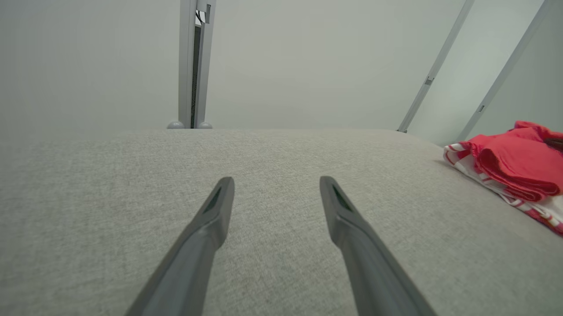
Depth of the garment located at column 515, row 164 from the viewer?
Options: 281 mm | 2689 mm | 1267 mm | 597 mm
281 mm
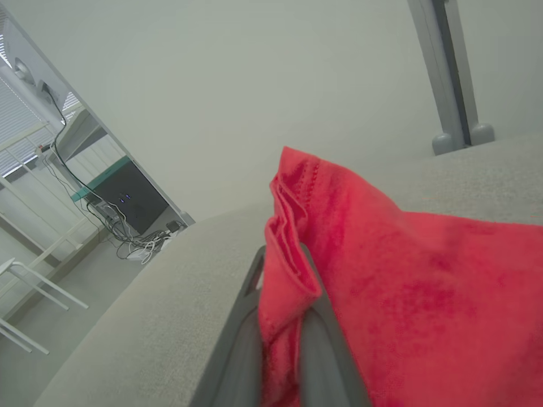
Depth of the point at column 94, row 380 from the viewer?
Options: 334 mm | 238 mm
334 mm
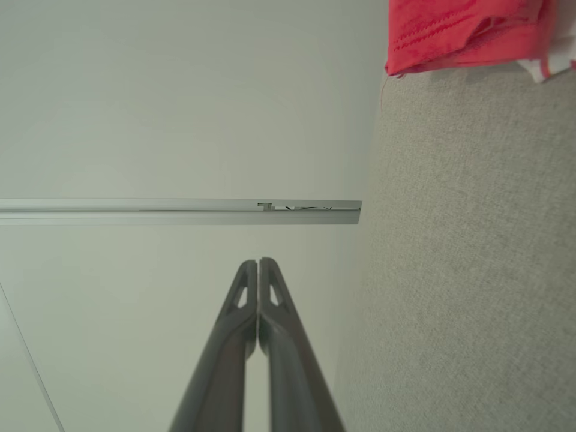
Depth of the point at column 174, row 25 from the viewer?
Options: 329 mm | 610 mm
610 mm
